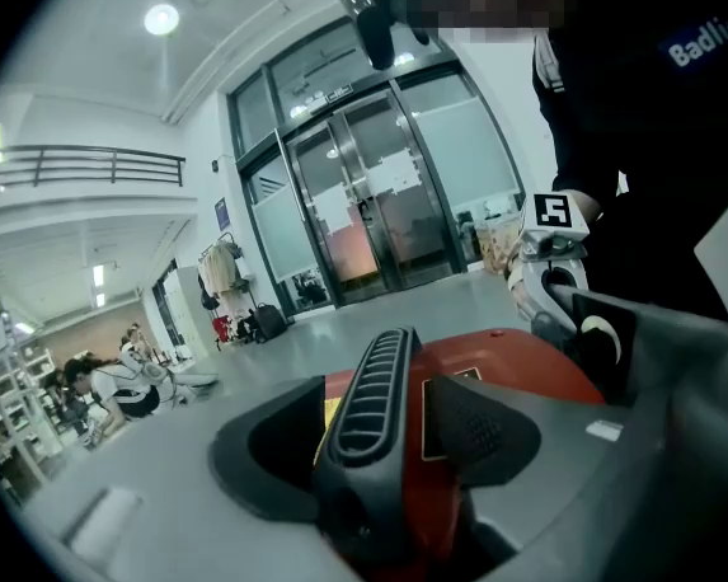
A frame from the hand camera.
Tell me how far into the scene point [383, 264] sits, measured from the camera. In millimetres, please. 2097 millimetres
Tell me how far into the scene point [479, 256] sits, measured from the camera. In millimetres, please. 1783 millimetres
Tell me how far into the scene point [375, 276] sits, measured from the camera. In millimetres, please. 2166 millimetres
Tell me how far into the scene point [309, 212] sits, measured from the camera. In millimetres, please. 2167 millimetres
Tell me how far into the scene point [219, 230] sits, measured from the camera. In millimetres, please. 2351 millimetres
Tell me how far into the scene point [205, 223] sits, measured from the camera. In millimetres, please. 2415 millimetres
